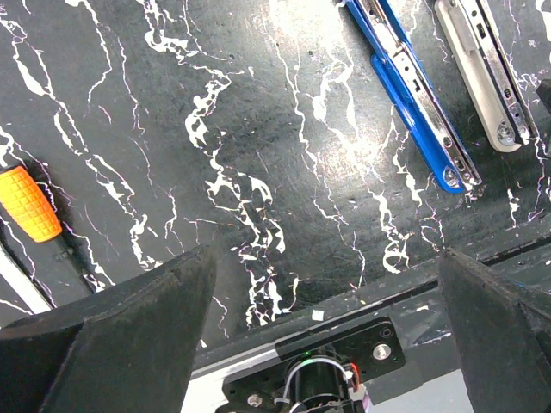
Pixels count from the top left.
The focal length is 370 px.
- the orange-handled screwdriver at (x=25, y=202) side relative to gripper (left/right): left
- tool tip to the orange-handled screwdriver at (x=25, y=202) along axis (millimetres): 109
